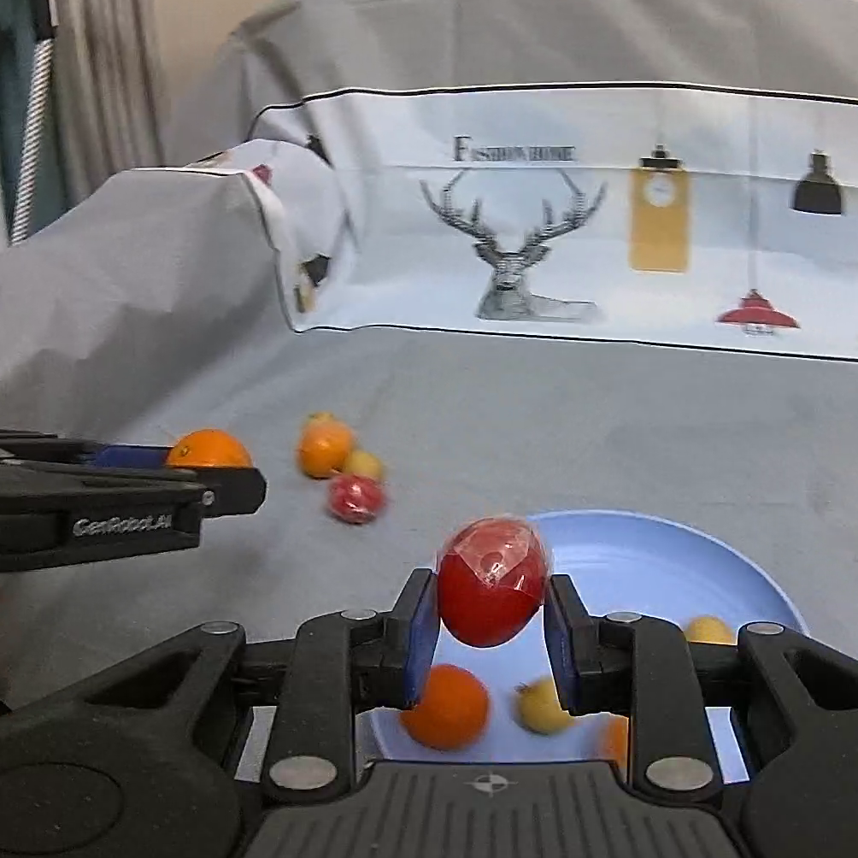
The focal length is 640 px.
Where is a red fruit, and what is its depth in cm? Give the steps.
Pixel: (491, 568)
Endpoints: (492, 518), (492, 646)
Span in pixels = 646 - 518 = 128 px
Physical span ≈ 2.9 cm
Depth = focal length * physical span / span in pixels = 640 * 2.9 / 128 = 14.5 cm
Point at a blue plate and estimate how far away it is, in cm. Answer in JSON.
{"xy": [625, 561], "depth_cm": 33.6}
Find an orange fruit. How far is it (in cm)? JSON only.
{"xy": [449, 719], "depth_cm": 24.4}
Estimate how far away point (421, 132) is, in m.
0.640
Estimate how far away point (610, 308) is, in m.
0.620
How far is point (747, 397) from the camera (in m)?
0.475
